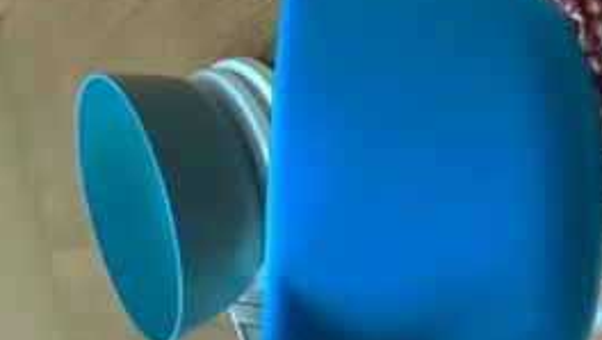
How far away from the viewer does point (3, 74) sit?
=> 119.3 cm
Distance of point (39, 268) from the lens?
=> 120.0 cm
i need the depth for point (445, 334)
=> 9.8 cm
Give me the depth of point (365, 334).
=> 9.7 cm
